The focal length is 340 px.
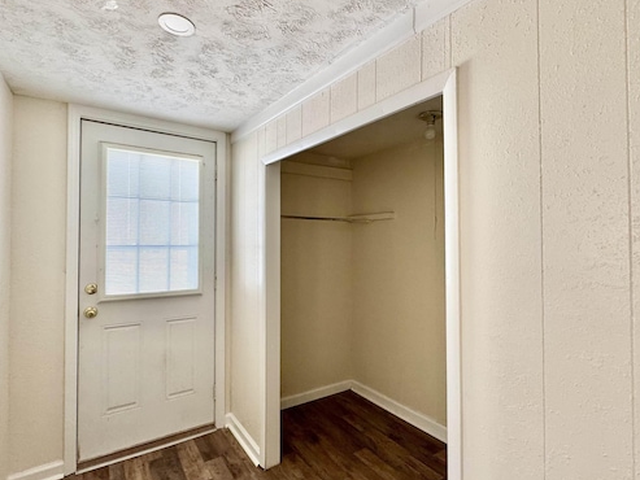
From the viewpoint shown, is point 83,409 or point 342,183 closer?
point 83,409

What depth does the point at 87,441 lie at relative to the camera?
2132 millimetres

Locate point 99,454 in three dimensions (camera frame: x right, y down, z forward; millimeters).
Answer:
(-1408, 1367, 2169)

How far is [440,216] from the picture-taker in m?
2.56

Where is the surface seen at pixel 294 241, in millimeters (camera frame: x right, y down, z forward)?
(-232, 15, 3019)

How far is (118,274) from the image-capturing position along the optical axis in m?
2.22

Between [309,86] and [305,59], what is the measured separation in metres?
0.21

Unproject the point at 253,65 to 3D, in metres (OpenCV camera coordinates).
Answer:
(-0.32, -0.83, 1.63)

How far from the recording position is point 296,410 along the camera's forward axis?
2.92 metres

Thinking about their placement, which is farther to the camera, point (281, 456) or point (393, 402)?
point (393, 402)

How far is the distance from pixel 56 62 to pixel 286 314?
2253 millimetres

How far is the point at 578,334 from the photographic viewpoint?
84 centimetres

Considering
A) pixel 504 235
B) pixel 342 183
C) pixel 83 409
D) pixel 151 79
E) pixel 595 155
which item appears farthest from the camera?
pixel 342 183

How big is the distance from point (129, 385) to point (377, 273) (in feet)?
6.80

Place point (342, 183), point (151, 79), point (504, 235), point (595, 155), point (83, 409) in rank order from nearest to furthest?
point (595, 155)
point (504, 235)
point (151, 79)
point (83, 409)
point (342, 183)

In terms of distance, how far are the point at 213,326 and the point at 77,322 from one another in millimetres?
868

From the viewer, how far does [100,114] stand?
2.16 m

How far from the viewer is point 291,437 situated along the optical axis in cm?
250

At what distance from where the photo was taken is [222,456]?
2261 millimetres

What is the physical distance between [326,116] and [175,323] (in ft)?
5.80

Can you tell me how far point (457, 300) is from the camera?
109 centimetres

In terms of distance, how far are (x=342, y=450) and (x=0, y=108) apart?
2.80m

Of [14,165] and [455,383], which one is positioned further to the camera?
[14,165]
